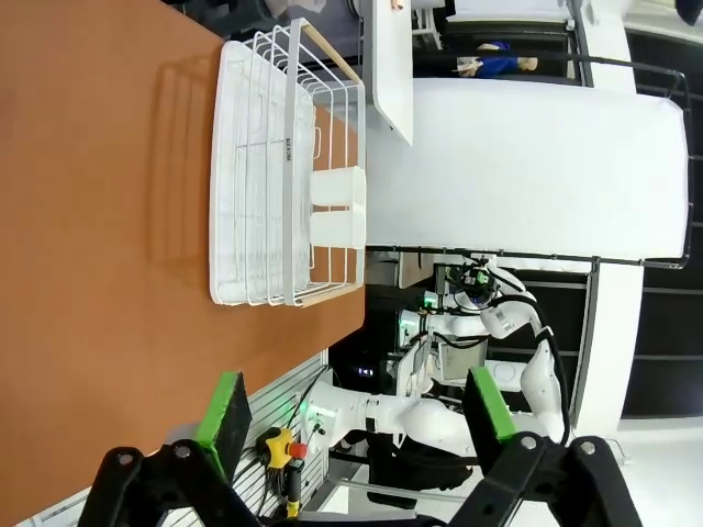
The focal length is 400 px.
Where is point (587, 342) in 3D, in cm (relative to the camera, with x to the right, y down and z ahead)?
(201.5, 62.1, 295.6)

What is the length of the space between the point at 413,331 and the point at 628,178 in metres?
1.341

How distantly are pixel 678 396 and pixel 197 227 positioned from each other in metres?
4.701

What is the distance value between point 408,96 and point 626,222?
1082 mm

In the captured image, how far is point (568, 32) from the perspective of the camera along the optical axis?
8.083ft

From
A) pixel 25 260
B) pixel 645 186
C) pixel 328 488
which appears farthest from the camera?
pixel 645 186

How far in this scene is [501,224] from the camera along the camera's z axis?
1.606 meters

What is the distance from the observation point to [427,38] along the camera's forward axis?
2365 mm

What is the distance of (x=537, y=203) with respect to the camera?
154.2 cm

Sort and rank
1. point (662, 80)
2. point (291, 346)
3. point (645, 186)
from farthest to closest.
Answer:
point (662, 80) > point (645, 186) > point (291, 346)

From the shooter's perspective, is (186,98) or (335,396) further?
(335,396)

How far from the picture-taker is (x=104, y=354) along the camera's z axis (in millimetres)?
371

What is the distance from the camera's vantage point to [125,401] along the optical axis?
0.395 metres

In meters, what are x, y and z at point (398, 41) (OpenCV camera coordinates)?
(0.178, -0.864, 1.332)

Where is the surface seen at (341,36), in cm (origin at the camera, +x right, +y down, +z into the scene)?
(-6.0, -138.7, 209.8)

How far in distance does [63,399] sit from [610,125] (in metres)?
1.906

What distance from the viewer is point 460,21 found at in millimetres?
2712

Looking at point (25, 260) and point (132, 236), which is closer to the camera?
point (25, 260)

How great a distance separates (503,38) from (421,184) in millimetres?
2008

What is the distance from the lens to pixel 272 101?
0.671m

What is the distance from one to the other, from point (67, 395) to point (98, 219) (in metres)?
0.188

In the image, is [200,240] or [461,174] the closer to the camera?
[200,240]

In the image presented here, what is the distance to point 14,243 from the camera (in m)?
0.264
